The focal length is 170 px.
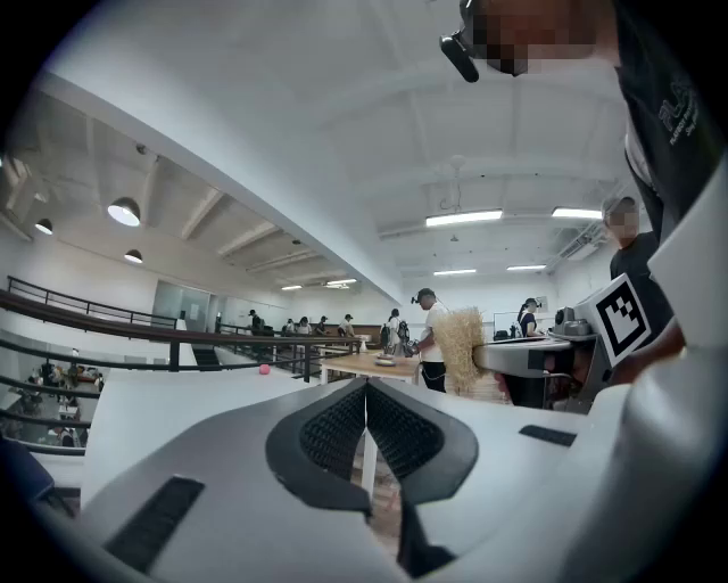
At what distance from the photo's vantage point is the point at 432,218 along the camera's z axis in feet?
8.066

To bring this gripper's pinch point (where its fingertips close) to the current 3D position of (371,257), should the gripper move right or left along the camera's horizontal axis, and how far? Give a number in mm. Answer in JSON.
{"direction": "right", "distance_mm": 170}

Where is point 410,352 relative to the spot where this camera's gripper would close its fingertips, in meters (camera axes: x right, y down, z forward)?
(0.500, 0.572, 1.668)

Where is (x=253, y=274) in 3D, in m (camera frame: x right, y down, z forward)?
(-4.493, -0.806, 6.358)

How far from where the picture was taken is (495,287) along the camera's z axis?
5203 mm

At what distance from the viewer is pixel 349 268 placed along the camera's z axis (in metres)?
2.833

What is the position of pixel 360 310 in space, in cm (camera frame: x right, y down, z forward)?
(-11.1, 59.1, 645.2)

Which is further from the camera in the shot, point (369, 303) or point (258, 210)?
point (369, 303)

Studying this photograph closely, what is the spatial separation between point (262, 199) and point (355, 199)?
2076 mm

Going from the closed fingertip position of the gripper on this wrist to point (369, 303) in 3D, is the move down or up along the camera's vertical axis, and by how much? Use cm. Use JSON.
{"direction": "down", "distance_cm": 27.9}

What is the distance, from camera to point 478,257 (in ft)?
15.944

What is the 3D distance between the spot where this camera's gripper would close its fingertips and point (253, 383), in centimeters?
104.7

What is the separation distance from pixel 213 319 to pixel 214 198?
4525 millimetres

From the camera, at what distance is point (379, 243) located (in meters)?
4.084

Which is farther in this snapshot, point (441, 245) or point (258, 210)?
point (441, 245)

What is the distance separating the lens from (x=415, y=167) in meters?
2.419

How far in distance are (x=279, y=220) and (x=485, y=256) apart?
5.695 m

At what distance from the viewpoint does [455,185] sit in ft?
8.573

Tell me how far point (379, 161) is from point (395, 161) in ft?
0.835

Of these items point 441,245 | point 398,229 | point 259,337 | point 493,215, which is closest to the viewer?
point 259,337

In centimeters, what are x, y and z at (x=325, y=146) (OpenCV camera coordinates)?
(-54.9, -220.4, 207.0)

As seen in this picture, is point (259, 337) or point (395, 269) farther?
point (395, 269)

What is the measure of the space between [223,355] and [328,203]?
5.520 metres

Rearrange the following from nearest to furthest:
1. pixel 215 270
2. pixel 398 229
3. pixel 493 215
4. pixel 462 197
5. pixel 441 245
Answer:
1. pixel 493 215
2. pixel 462 197
3. pixel 398 229
4. pixel 441 245
5. pixel 215 270

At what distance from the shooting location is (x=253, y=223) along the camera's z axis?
3931mm

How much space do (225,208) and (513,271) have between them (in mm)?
9031

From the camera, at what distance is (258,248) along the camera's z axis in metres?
4.994
